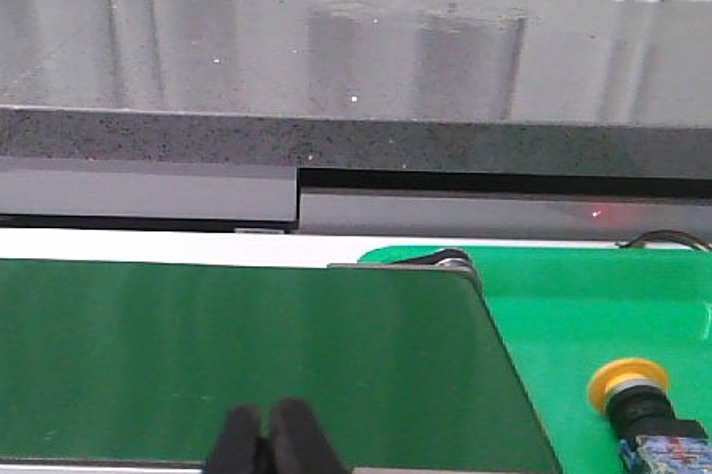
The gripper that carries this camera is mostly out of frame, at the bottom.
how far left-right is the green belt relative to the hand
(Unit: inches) 2.4 in left.
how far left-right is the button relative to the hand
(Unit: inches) 6.6 in right.
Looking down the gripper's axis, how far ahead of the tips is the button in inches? Roughly 7.9 in.
